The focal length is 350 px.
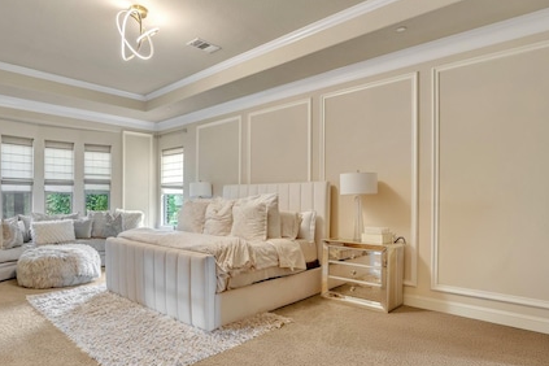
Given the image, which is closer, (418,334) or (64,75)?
(418,334)

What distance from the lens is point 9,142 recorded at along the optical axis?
16.2ft

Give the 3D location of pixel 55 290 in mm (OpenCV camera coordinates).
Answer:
(-2590, 1263, 3718)

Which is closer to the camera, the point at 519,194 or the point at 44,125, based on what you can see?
the point at 519,194

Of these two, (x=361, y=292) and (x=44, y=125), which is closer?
(x=361, y=292)

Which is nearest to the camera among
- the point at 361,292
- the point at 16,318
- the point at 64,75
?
the point at 16,318

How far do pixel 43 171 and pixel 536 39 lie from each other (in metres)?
6.33

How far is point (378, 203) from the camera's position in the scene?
4.00 meters

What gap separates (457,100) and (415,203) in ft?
3.36

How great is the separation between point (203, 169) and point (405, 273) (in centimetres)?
347

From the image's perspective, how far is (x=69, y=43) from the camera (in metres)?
3.67

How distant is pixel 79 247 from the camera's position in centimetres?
430

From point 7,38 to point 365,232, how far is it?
430 centimetres

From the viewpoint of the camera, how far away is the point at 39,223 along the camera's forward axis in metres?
4.58

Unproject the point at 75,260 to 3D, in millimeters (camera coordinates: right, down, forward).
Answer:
(-2466, 957, 3965)

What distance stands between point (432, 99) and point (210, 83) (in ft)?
8.59

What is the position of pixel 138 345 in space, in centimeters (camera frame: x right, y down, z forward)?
(-99, 118, 236)

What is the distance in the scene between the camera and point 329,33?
3.64m

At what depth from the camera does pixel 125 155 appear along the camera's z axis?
6275 millimetres

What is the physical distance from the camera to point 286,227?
13.3 ft

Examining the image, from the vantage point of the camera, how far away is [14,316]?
2.83m

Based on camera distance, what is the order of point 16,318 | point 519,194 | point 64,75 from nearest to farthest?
point 16,318, point 519,194, point 64,75

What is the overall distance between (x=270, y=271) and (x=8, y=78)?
4165mm
